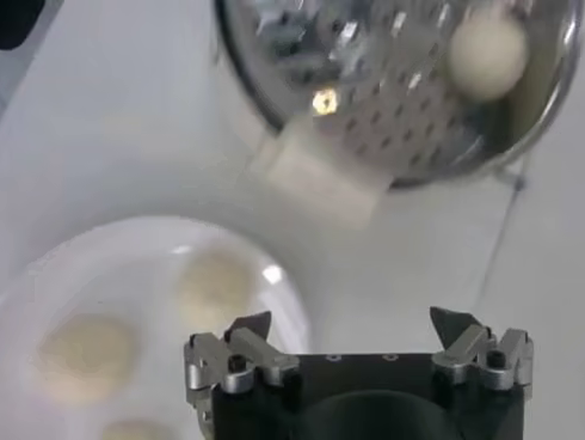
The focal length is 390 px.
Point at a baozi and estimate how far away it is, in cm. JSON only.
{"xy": [486, 54], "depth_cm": 33.6}
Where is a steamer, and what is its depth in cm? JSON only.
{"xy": [404, 89], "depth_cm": 34.8}
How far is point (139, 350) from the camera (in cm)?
40.0
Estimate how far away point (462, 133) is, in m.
0.369
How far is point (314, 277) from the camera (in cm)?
47.2
